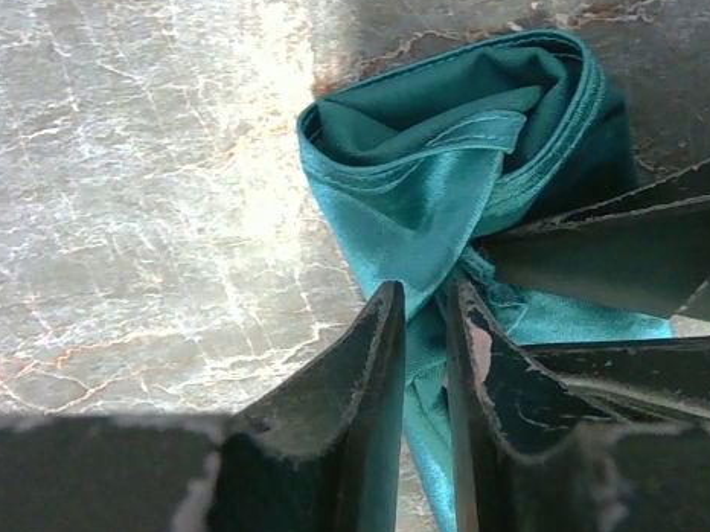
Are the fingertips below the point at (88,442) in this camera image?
No
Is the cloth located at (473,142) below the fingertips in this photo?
No
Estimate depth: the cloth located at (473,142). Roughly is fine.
About 15 centimetres
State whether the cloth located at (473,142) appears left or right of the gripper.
Right
